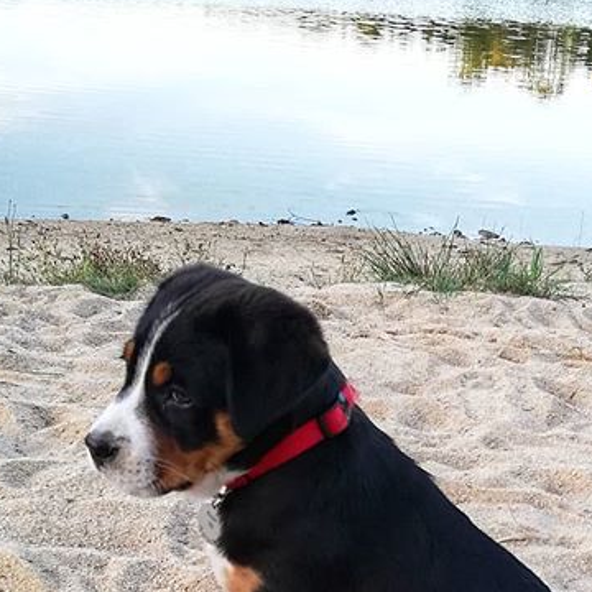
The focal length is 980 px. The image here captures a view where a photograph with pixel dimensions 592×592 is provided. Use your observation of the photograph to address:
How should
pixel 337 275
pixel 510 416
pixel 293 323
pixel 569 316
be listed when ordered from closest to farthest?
pixel 293 323
pixel 510 416
pixel 569 316
pixel 337 275

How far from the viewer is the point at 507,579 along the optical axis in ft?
9.41

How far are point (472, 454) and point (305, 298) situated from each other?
9.49ft

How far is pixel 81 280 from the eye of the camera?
8.23m

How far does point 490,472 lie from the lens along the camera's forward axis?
4.99m

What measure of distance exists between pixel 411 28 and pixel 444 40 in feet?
10.7

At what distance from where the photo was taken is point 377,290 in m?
8.12

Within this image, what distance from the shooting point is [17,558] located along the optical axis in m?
3.95

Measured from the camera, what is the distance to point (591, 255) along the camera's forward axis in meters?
13.1

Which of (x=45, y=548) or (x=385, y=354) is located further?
(x=385, y=354)

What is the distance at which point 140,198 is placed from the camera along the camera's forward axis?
15961 millimetres

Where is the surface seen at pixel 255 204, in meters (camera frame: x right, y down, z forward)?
(-0.63, -1.43, 15.90)

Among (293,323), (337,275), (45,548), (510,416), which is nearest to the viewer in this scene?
(293,323)

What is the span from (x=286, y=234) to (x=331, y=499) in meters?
11.0

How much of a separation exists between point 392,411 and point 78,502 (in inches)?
78.8

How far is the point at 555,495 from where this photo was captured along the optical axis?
190 inches

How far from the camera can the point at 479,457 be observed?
5.18 meters

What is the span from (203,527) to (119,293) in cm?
529

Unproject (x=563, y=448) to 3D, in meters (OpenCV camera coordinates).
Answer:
(1.49, 0.85, 5.36)

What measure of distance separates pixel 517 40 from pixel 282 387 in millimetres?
36777

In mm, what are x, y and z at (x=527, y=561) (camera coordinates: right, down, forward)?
(1026, 1180, 4235)

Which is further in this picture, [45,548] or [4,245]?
[4,245]
